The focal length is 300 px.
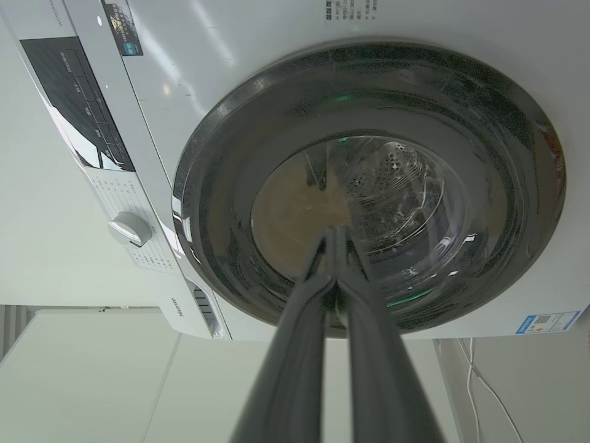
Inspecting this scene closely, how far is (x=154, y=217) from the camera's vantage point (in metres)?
0.474

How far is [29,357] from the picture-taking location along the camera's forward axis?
1434 millimetres

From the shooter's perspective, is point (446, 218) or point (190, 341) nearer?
point (446, 218)

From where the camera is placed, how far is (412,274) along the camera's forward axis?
1.679 feet

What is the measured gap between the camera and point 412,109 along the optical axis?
0.984 feet

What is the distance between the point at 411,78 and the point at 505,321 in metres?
0.558

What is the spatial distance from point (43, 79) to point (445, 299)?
2.110 feet

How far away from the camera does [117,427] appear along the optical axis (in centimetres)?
119.5

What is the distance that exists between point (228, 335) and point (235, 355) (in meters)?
0.811

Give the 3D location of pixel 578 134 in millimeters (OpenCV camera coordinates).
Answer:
(354, -109, 332)

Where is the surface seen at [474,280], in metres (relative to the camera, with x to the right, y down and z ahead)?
(0.285, 0.094, 0.455)

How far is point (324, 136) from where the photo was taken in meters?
0.338

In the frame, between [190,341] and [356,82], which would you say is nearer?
[356,82]

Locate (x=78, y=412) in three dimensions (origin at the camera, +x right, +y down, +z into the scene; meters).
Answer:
(-0.832, 0.737, 1.244)

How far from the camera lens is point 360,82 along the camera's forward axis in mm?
284

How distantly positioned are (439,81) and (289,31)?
0.504 ft

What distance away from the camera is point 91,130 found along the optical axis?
1.339 feet

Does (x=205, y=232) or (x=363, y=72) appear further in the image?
(x=205, y=232)

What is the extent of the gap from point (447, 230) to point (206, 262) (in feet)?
1.187

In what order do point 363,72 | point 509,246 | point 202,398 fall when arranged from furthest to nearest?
point 202,398 → point 509,246 → point 363,72

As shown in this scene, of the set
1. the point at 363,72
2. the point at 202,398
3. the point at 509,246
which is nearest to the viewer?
the point at 363,72

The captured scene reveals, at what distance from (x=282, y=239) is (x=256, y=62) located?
0.259 metres

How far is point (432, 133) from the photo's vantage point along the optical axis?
12.54 inches
